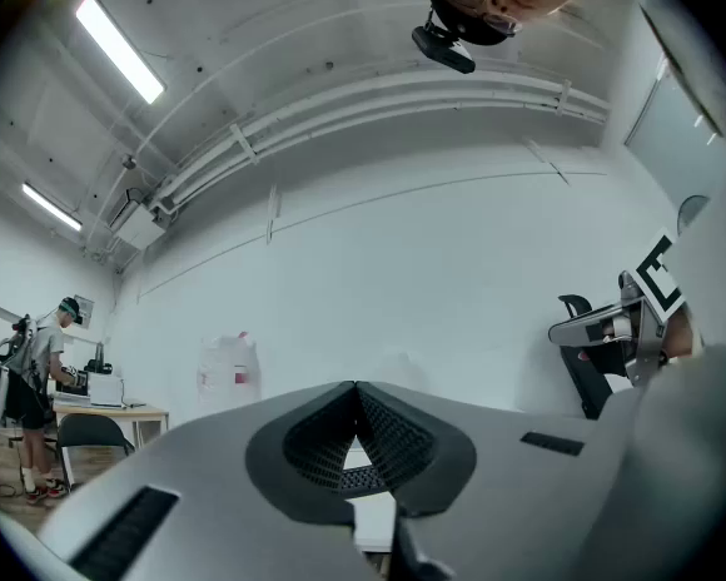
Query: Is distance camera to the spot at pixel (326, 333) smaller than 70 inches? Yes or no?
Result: yes
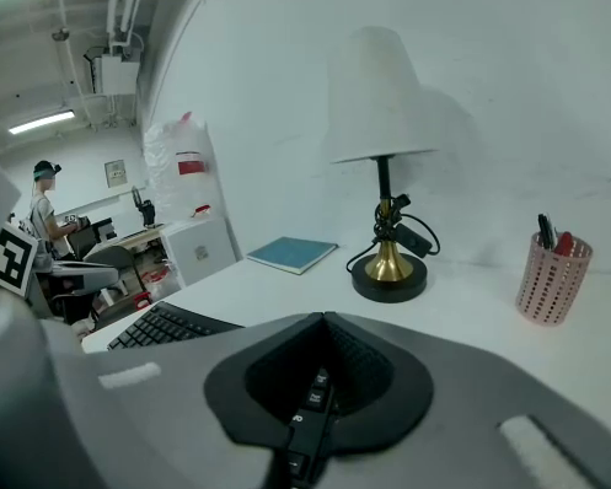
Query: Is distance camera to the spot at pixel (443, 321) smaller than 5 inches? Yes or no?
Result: no
